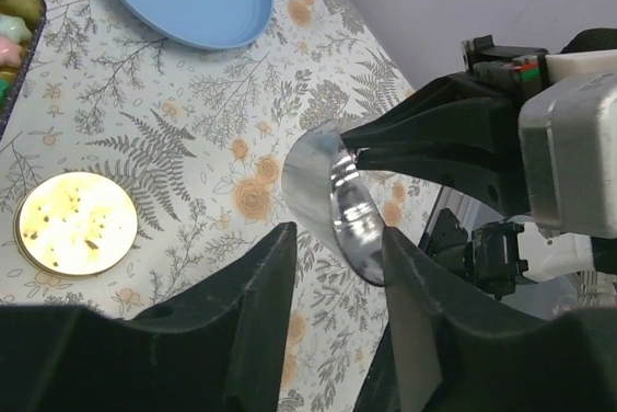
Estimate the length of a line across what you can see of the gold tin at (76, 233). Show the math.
Actual size: about 8.1 cm
Opposite edges: (76, 172), (76, 276)
Size in the image = 276 - 172 = 104 px
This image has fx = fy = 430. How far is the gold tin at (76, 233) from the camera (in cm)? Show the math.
Depth = focal length * actual size / size in the image = 430 * 8.1 / 104 = 33.5 cm
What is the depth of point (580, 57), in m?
0.154
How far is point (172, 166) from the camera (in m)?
0.405
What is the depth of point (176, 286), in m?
0.379
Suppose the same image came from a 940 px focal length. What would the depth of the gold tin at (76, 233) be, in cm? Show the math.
Depth = focal length * actual size / size in the image = 940 * 8.1 / 104 = 73.2 cm
